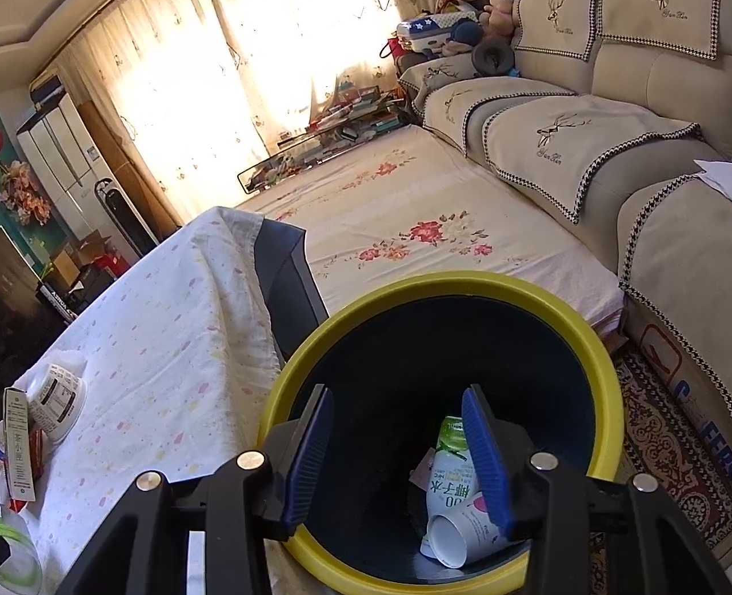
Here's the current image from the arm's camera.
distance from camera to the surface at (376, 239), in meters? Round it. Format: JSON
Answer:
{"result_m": 1.3}
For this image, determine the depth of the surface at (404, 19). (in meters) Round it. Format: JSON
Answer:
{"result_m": 2.0}
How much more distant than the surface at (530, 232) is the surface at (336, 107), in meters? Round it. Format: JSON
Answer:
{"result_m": 1.4}
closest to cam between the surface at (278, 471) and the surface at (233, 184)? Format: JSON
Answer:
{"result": "surface at (278, 471)"}
